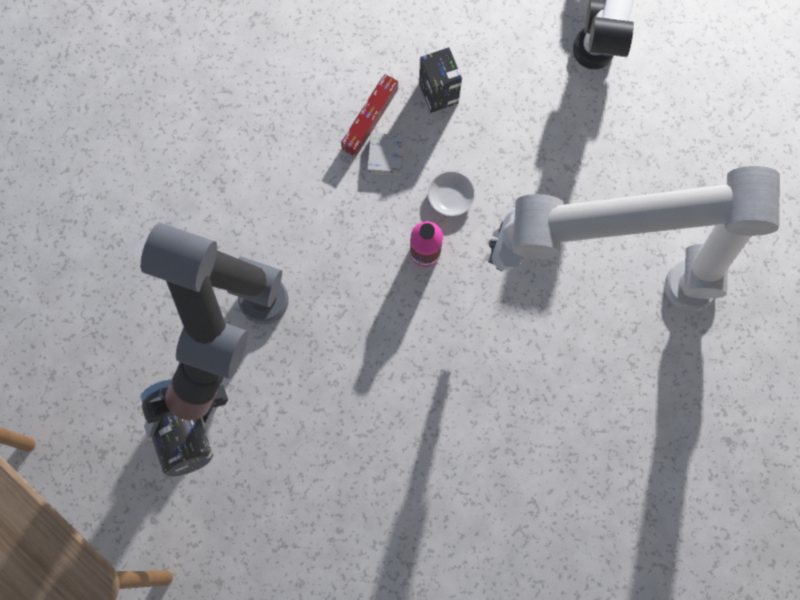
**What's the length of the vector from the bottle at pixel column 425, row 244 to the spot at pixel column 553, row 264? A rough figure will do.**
It comes to 0.3 m.

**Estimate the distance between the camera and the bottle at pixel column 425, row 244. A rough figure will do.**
Looks like 2.1 m.

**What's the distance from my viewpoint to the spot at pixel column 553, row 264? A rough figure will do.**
It's about 2.3 m away.

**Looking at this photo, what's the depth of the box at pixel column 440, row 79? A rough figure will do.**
It's about 2.2 m away.

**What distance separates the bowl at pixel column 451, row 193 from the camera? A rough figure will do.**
It's about 2.3 m away.

